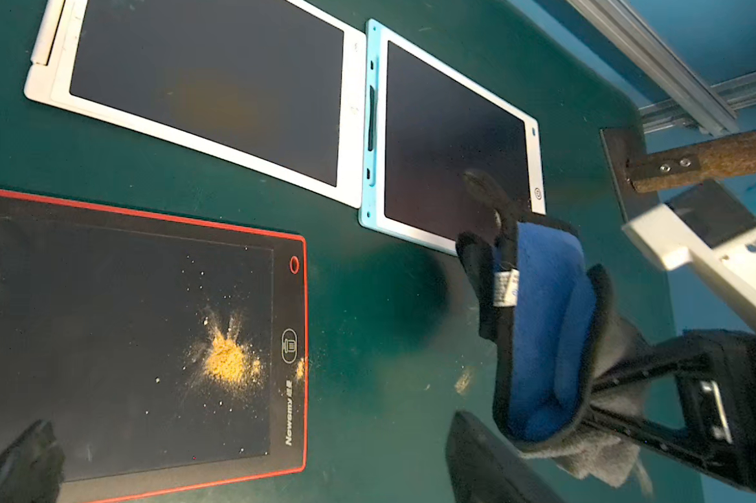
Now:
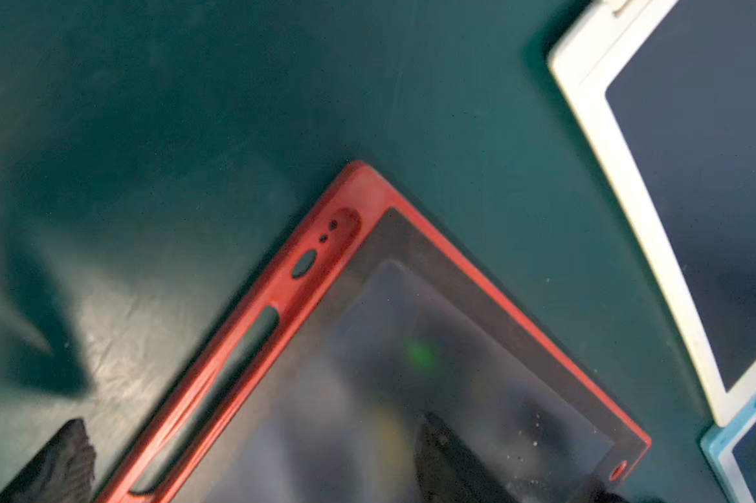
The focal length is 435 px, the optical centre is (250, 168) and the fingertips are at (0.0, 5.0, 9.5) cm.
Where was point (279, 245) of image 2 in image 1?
out of view
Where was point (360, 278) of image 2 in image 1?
out of view
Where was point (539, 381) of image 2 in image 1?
[169, 237]
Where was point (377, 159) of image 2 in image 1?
out of view
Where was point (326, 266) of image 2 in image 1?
out of view
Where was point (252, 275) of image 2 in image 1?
out of view
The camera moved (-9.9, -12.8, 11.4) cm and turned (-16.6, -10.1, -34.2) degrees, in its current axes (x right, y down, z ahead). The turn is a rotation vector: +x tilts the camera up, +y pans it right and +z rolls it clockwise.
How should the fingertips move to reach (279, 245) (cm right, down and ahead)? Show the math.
In image 1: out of view, so can't triangulate
Depth ≈ 10.6 cm
Right of the camera ≈ 0.7 cm
Down from the camera ≈ 1.7 cm
From the fingertips = (right, down, depth) − fingertips = (0.7, 1.7, 10.6) − (0.0, 5.0, 9.5) = (0.7, -3.3, 1.1) cm
Would closing now pinch that exact spot? no
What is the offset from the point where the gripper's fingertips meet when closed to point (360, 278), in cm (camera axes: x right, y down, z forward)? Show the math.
In image 1: out of view, so can't triangulate
Depth ≈ 11.6 cm
Right of the camera ≈ 2.9 cm
Down from the camera ≈ 2.7 cm
From the fingertips = (right, down, depth) − fingertips = (2.9, 2.7, 11.6) − (0.0, 5.0, 9.5) = (2.9, -2.3, 2.1) cm
Would closing now pinch that exact spot? no
